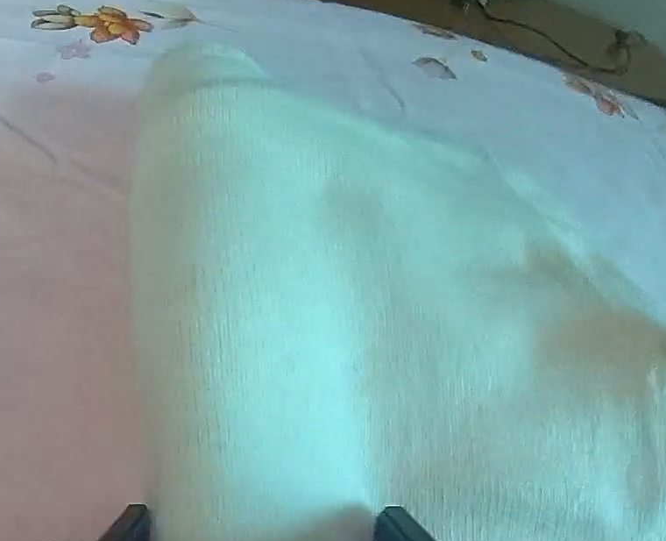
Could you tell me how far apart point (576,380) and point (511,181) really are in millimetres? Tell me briefly.

Somewhere around 119 millimetres.

Please estimate how far point (37,96) lies from point (630,499). (in millimetres) Tell me briefly.

Just about 294 millimetres.

Please report the distance between the lens and point (511,181). (in millimetres) Tell me briefly.

Roughly 279 millimetres from the viewpoint.

